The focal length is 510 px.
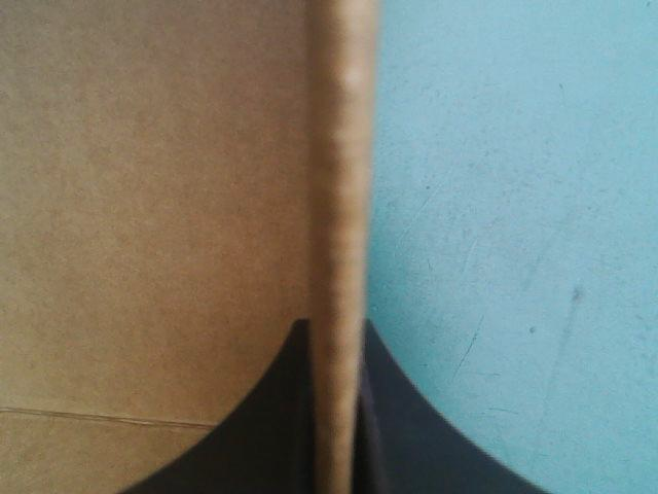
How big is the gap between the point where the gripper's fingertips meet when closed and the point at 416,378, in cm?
23.4

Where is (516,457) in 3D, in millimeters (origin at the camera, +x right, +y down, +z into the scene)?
(119, 148, 323)

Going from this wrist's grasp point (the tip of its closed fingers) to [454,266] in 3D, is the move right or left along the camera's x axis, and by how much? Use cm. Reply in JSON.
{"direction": "right", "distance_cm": 8.6}

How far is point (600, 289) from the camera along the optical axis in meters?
0.33

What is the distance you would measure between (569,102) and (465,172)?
86 millimetres

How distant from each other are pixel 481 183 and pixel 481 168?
11 millimetres

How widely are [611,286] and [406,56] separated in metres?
0.21

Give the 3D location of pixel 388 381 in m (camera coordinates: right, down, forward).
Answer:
(0.011, 0.028, 0.091)

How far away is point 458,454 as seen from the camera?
0.07m

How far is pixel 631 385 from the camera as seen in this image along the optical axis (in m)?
0.32

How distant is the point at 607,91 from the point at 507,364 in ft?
0.66

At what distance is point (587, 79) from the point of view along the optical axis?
0.36 meters

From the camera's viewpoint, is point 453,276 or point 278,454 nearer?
point 278,454

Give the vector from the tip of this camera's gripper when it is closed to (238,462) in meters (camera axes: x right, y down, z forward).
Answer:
(-0.013, -0.002, -0.057)

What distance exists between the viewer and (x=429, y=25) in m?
0.38

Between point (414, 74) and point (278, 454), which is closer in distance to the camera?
point (278, 454)

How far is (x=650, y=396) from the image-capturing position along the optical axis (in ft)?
1.05

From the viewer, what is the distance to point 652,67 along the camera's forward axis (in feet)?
1.16

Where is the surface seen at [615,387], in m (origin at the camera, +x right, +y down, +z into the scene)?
(0.181, 0.104, 0.323)

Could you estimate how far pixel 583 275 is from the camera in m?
0.34

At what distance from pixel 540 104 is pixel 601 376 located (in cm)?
18.5

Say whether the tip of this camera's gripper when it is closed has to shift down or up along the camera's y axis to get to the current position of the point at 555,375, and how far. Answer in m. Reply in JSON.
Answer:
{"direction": "down", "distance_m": 0.065}

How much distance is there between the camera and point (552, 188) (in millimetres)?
349

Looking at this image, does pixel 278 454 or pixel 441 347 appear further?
pixel 441 347

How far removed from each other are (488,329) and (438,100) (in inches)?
6.49
